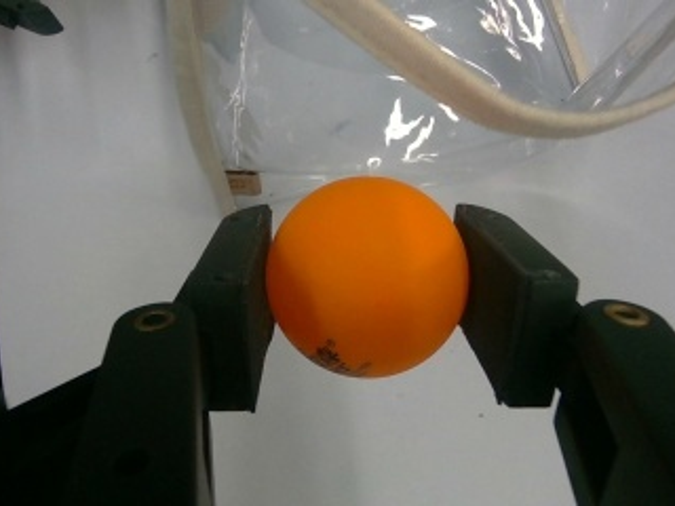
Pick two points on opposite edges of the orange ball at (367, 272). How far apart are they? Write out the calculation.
True span ~ 4.1 cm
Edge pixels: (367, 178), (367, 376)
Span in pixels = 376 - 178 = 198 px
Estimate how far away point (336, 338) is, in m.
0.088
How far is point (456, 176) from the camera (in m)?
0.291
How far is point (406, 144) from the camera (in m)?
0.293
